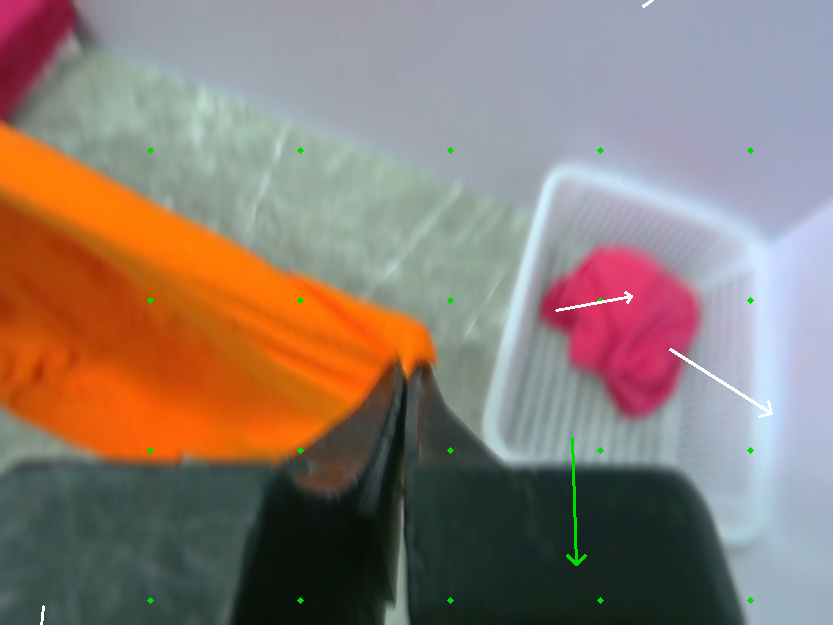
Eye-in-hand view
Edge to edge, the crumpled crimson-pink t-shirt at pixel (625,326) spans 161 millimetres.
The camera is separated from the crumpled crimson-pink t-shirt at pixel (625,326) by 542 millimetres.
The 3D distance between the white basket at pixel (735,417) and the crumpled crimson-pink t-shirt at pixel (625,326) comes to 136 millimetres.
